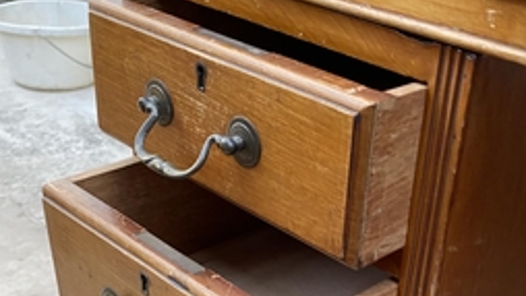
Question: Check: the white plastic bowl at pixel (44, 42) nearer than 400 cm to camera? (Y/N)
Answer: Y

Question: Which one is closer up, the point at (174, 199) or the point at (510, 7)?
Answer: The point at (510, 7)

Question: How far is the point at (454, 9) from where the picture was taken? Answer in centimetres.
Answer: 80.3 cm

